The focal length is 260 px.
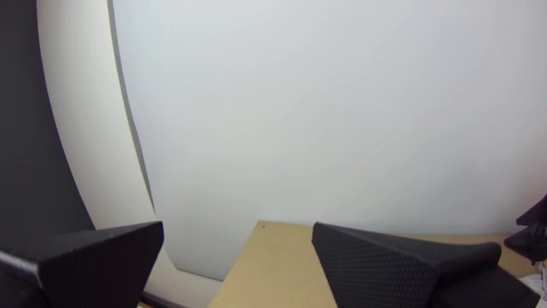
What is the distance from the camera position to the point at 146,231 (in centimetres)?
8.1

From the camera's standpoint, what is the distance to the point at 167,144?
0.723 m

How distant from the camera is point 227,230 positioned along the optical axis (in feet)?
2.594

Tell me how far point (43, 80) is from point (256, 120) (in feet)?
3.482

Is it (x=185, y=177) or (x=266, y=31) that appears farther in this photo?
(x=185, y=177)

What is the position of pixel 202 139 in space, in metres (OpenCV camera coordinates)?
(-0.196, -0.041, 0.685)

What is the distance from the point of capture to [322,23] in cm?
49.3

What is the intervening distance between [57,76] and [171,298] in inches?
50.16

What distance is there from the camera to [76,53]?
69.6cm

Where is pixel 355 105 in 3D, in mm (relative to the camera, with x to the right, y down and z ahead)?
(185, -108, 547)

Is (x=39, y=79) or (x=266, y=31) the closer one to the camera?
(x=266, y=31)

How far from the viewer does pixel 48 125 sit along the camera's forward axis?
0.837 metres

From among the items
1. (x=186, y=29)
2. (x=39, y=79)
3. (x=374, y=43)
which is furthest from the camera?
(x=39, y=79)

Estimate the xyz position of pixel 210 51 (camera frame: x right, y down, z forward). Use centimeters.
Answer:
(-15.0, -25.6, 58.0)

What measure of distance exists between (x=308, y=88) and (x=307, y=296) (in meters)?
0.452

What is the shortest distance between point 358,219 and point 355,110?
0.297 m

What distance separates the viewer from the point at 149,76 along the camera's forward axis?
2.136 feet

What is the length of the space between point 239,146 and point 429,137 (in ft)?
1.583

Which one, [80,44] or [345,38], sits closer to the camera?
[345,38]

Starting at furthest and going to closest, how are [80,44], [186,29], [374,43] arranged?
[80,44]
[186,29]
[374,43]

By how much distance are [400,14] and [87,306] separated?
0.613 m

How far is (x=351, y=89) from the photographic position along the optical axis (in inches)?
21.04

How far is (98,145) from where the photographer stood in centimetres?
82.9
